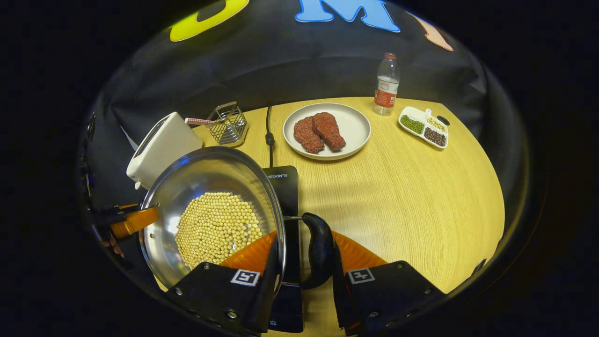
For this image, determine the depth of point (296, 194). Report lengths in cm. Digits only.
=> 21.4
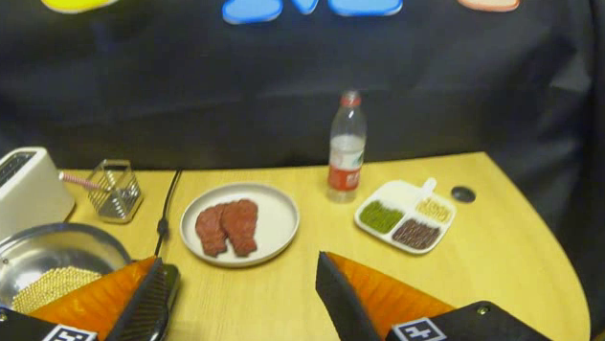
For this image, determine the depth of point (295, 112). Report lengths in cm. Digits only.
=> 63.2
